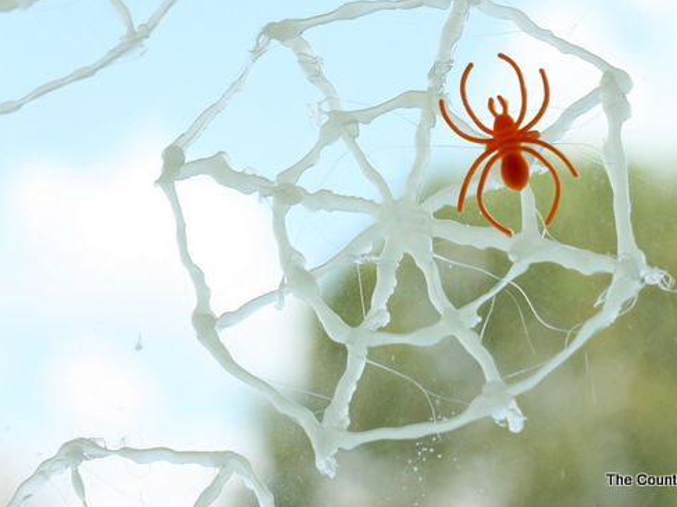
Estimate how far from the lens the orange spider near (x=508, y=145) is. 10.5 inches
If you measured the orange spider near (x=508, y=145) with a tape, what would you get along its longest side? 1.6 inches
